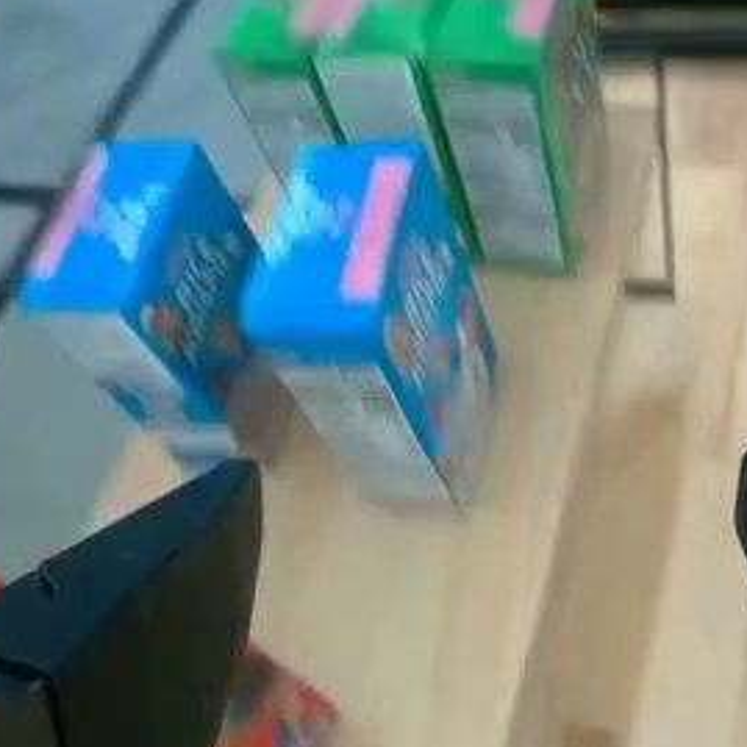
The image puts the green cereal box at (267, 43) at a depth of 34.7 cm.
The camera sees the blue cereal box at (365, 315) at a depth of 25.4 cm.
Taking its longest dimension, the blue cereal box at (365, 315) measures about 13.1 cm.
